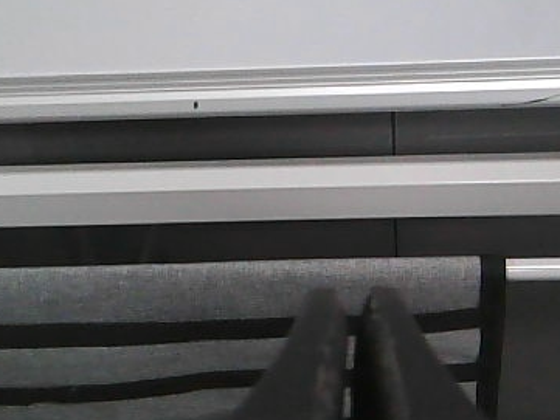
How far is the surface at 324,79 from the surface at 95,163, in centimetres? 11.0cm
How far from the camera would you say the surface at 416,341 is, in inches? 3.7in
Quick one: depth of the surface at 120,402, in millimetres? 410mm
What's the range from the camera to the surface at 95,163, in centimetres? 33.2cm
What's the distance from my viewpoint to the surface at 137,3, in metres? 0.271m
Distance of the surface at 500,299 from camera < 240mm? No
